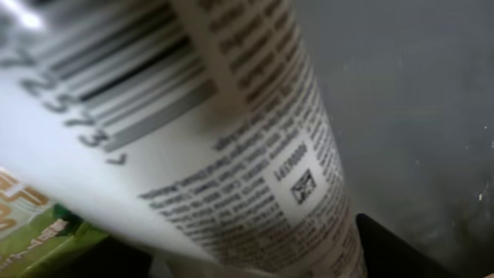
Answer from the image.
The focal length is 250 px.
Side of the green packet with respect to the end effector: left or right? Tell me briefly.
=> Horizontally, the green packet is offset from the gripper to the left.
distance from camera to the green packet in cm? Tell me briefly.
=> The estimated depth of the green packet from the camera is 6.8 cm.
